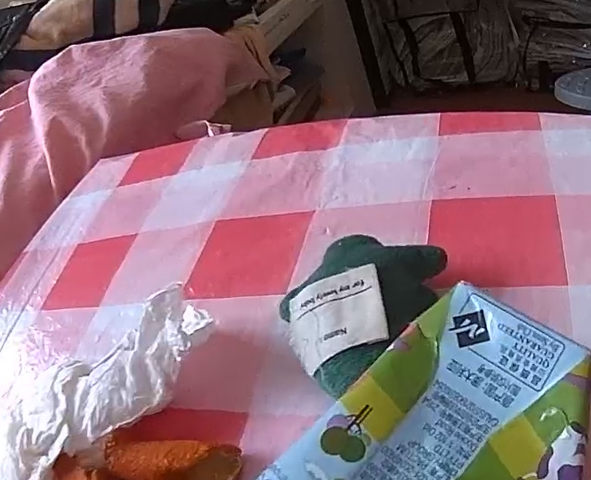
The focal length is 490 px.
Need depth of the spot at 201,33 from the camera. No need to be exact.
It's 55 cm away.
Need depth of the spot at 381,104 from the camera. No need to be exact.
It's 121 cm away.
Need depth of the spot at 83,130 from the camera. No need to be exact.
It's 42 cm away.
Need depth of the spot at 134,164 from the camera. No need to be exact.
It's 35 cm away.
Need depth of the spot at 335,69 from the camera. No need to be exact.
It's 103 cm away.
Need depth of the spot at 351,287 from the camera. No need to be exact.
It's 16 cm away.
